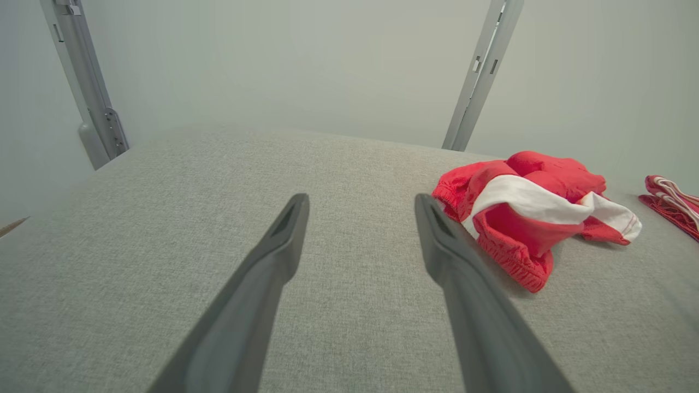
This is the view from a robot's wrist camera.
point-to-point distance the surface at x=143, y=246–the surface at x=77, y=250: 5 centimetres
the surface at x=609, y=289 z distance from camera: 24 centimetres
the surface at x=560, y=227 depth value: 21 centimetres
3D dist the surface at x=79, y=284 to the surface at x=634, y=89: 116 centimetres
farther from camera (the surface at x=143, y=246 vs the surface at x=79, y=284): the surface at x=143, y=246
